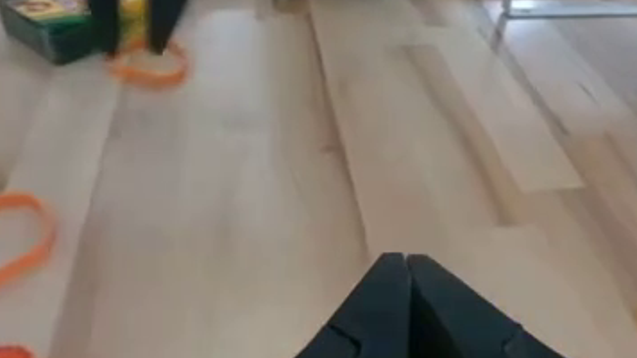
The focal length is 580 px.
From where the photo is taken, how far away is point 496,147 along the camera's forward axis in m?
0.35

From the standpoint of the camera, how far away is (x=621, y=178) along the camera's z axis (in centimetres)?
32.9

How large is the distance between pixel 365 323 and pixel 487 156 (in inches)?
11.32

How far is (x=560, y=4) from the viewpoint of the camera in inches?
20.52

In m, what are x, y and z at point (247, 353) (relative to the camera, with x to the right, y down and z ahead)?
(-0.028, 0.072, 0.240)

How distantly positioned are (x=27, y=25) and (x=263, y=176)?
21.8 centimetres

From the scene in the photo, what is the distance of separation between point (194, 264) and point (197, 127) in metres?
0.11

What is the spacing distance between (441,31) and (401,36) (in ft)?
0.12

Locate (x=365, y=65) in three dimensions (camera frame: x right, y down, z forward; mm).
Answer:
(36, -84, 425)

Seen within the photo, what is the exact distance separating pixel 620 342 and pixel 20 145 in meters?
0.33

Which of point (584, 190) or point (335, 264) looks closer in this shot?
point (335, 264)

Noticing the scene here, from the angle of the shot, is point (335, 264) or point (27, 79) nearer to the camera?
point (335, 264)

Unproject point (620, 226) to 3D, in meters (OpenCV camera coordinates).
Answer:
(0.162, 0.025, 0.299)

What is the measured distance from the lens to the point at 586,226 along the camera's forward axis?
0.981 ft

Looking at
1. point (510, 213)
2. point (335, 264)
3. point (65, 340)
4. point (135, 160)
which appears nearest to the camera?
point (65, 340)

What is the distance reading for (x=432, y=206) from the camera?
30.9 cm

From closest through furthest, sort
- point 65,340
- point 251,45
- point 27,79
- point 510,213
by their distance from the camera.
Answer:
point 65,340
point 510,213
point 27,79
point 251,45

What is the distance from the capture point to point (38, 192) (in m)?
0.31

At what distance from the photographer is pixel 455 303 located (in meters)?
0.08

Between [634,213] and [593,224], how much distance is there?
2.8 centimetres

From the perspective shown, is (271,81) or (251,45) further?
(251,45)

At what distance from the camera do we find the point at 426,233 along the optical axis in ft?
0.96

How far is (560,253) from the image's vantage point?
0.932 ft
